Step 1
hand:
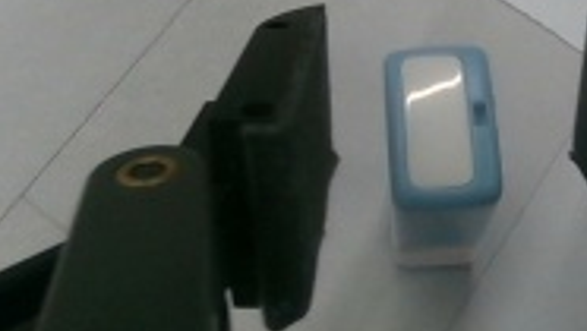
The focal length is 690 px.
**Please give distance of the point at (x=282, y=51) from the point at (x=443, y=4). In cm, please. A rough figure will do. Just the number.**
7

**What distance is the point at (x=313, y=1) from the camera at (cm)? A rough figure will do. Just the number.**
16

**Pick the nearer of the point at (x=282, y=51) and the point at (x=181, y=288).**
point at (x=181, y=288)

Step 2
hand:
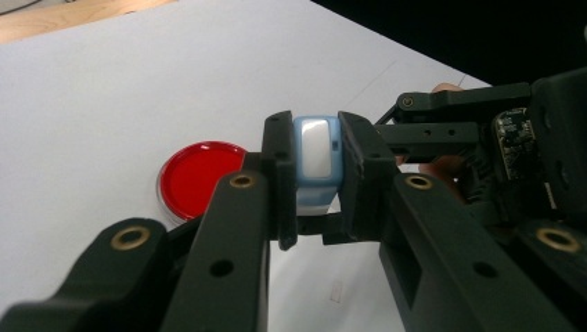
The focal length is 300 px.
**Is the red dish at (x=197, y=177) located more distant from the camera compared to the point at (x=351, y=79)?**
no

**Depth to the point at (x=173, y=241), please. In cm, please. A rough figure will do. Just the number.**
7

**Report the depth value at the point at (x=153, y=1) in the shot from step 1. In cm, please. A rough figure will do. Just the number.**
17

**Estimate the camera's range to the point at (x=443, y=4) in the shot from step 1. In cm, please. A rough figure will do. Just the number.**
16

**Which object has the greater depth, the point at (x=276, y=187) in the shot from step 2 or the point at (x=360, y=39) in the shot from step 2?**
point at (x=360, y=39) in the shot from step 2

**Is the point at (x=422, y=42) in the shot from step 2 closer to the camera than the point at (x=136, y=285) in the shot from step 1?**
no

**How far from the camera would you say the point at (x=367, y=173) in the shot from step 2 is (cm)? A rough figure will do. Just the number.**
8

